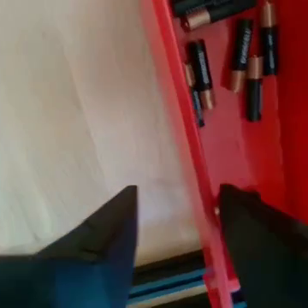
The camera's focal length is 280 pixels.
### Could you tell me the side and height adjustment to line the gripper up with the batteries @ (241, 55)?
1.8 inches right / 2.1 inches up.

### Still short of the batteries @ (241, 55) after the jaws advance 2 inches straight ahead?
Yes.

